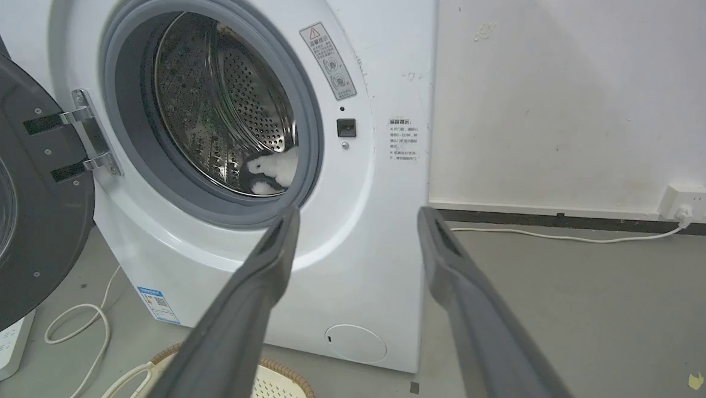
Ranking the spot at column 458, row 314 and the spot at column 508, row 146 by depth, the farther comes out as the spot at column 508, row 146.
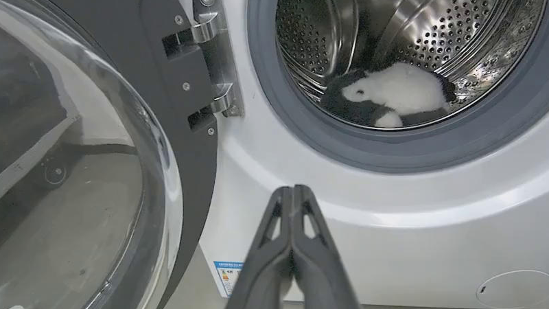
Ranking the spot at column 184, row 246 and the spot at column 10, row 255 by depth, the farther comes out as the spot at column 184, row 246.
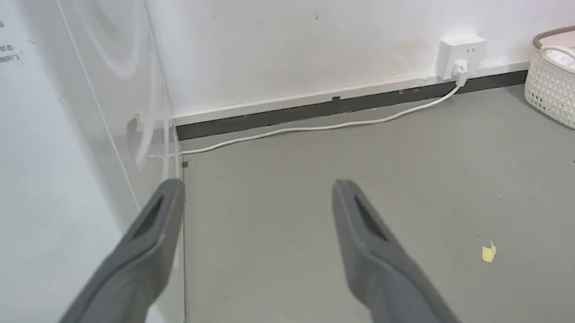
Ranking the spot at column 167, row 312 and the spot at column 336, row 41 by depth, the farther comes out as the spot at column 336, row 41.
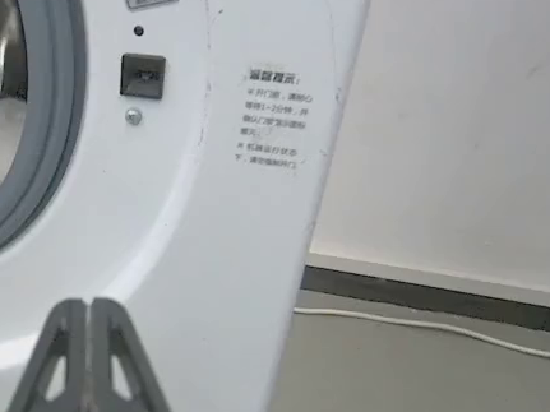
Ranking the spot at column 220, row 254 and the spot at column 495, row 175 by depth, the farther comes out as the spot at column 495, row 175.
